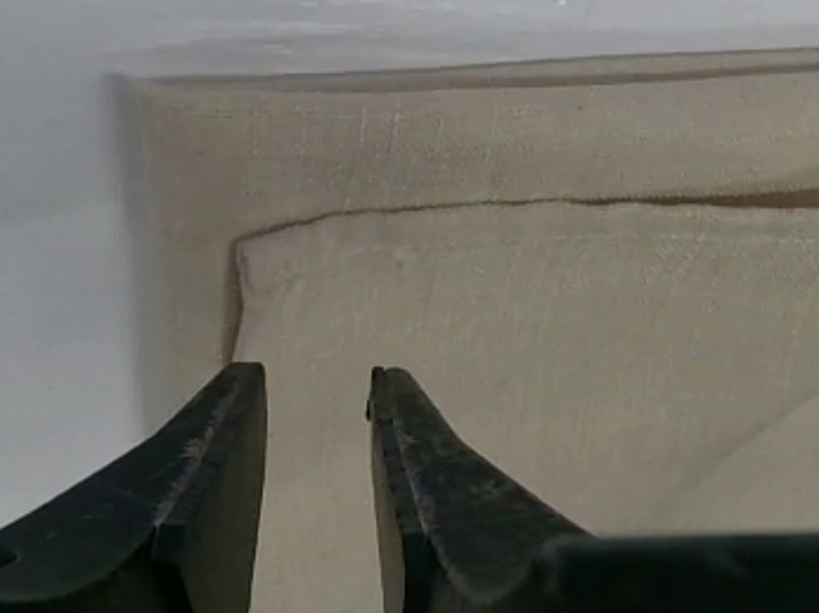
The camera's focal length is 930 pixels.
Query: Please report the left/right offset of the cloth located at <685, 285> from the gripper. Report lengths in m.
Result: Right: 0.086 meters.
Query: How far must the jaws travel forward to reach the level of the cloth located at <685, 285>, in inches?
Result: 2.3 inches.
